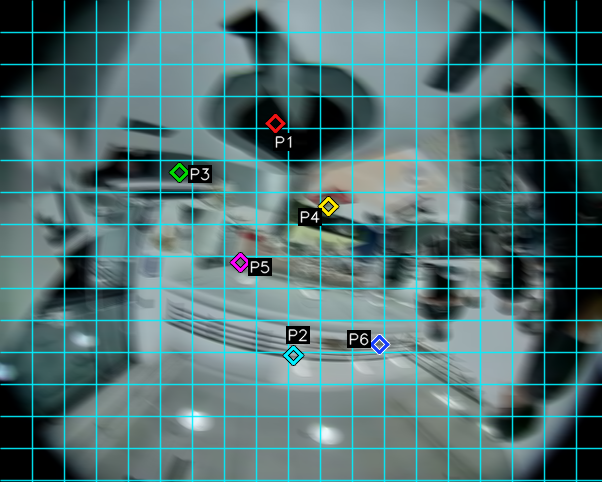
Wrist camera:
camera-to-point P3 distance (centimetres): 8
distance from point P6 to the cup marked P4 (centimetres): 499
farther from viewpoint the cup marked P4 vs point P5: point P5
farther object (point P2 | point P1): point P2
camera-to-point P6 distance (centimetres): 352
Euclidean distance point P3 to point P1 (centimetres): 8
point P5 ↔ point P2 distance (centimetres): 383
